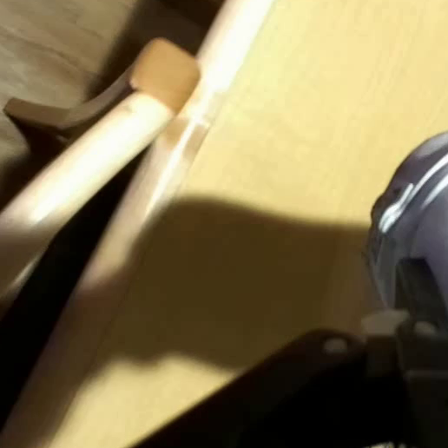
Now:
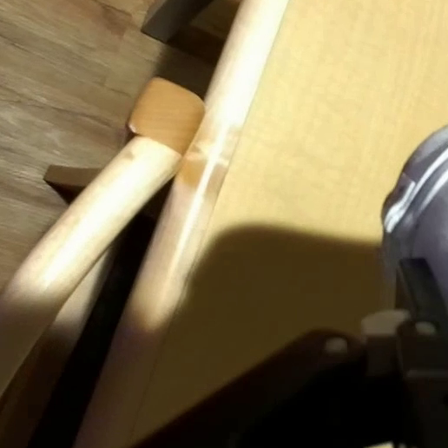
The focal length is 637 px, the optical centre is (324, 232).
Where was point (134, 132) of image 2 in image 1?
[134, 87]
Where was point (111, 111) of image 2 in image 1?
[81, 51]
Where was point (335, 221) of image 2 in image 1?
[302, 192]
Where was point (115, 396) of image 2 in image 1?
[78, 330]
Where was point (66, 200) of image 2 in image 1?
[29, 136]
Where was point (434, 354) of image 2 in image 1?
on the gripper
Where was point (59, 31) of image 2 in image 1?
out of view
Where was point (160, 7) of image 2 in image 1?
out of view
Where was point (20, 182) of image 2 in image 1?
out of view
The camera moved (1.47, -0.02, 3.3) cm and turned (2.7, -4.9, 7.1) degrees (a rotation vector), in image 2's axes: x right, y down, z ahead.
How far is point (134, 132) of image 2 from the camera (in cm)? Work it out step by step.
Match in image 1: (134, 87)
Lens distortion: small
Without the rotation = (134, 87) rotated by (-2.7, 4.9, -7.1) degrees = (179, 141)
Parallax in x = 179 − 134 = 45 px
Pixels from centre = 179 − 324 = -145 px
Depth = (focal length × move right − pixels from centre × move ahead) ÷ parallax = (637 × 1.47 − (-145) × 3.3) ÷ 45 = (936.39 − (-478.5)) ÷ 45 = 1414.89 ÷ 45 = 31.4 cm
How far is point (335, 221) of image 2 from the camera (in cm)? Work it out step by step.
Match in image 1: (302, 192)
Lens distortion: small
Without the rotation = (302, 192) rotated by (-2.7, 4.9, -7.1) degrees = (353, 222)
Parallax in x = 353 − 335 = 18 px
Pixels from centre = 353 − 324 = 29 px
Depth = (focal length × move right − pixels from centre × move ahead) ÷ parallax = (637 × 1.47 − 29 × 3.3) ÷ 18 = (936.39 − 95.7) ÷ 18 = 840.69 ÷ 18 = 46.7 cm
